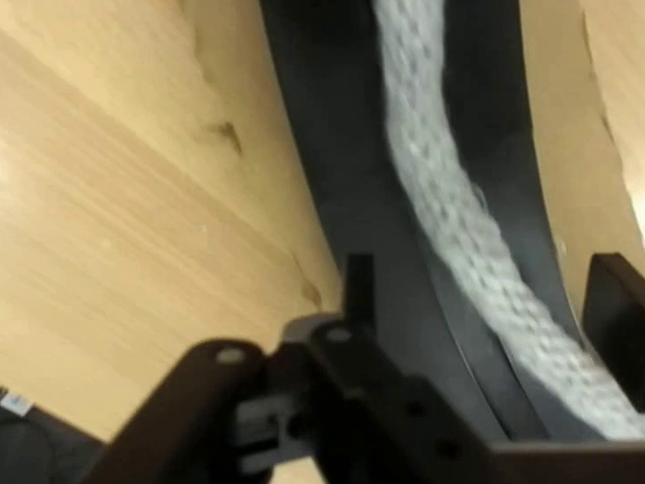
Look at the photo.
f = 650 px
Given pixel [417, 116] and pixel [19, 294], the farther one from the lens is pixel [19, 294].
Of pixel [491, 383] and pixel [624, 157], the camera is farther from pixel [624, 157].
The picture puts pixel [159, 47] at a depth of 23.2cm.
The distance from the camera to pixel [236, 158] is 25.0cm.
